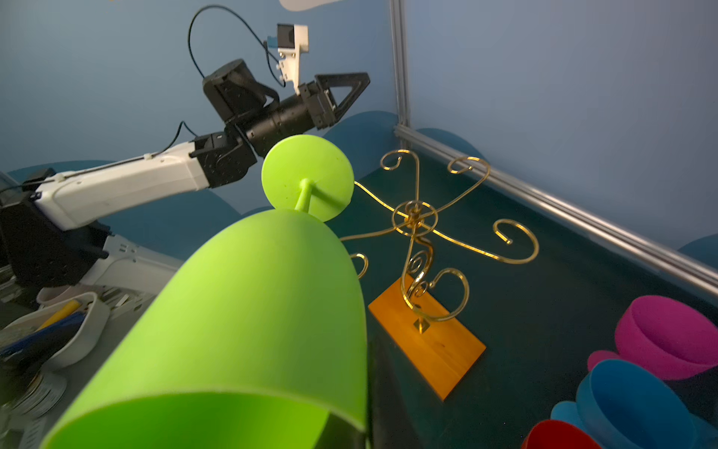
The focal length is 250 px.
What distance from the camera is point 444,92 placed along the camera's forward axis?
2.590ft

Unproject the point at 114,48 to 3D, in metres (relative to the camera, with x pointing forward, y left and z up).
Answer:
(0.513, 0.508, 0.299)

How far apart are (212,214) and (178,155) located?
1.525ft

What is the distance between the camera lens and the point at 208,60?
23.71 inches

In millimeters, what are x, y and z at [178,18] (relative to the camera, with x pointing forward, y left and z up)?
(542, 397, 378)

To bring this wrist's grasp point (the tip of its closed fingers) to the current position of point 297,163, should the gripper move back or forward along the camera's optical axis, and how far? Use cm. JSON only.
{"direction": "forward", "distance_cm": 8.2}

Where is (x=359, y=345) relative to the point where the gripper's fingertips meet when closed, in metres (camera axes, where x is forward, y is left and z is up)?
(-0.019, 0.000, 0.011)

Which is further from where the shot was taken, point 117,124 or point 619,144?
point 117,124

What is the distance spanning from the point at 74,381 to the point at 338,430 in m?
0.900

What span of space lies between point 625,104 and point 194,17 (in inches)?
34.71

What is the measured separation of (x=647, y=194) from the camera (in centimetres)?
49.1

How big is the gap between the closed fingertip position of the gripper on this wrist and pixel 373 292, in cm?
53.7

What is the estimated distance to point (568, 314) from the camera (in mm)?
501

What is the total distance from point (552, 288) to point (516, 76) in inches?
17.88

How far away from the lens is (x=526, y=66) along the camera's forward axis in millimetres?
563

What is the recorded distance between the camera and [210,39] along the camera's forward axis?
586 mm

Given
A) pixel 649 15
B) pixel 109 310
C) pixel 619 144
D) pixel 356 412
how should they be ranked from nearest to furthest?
pixel 356 412 < pixel 649 15 < pixel 619 144 < pixel 109 310

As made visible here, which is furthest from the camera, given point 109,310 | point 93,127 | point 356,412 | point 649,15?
point 109,310

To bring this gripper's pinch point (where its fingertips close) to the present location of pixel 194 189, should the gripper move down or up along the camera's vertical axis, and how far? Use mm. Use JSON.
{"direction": "up", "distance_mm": 74}

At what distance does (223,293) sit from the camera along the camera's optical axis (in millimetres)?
65

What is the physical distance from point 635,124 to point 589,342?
15.11 inches

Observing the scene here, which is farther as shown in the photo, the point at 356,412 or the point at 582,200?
the point at 582,200

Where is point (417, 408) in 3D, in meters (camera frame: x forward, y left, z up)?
(0.438, -0.097, -0.330)

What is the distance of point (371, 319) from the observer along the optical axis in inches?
22.11

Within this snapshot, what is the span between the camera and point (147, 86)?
0.566m

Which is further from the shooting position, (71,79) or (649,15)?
(71,79)

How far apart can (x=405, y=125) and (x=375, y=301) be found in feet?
2.196
